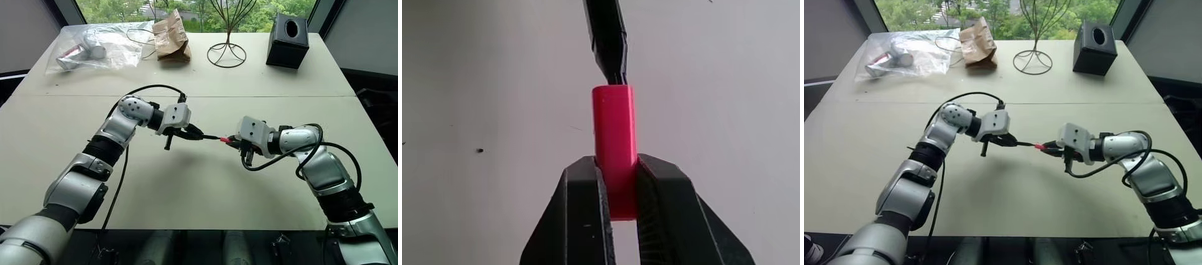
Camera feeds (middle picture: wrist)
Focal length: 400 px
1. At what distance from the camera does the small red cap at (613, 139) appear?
9.5 cm or so.
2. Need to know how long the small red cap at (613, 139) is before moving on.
Roughly 3.3 cm.
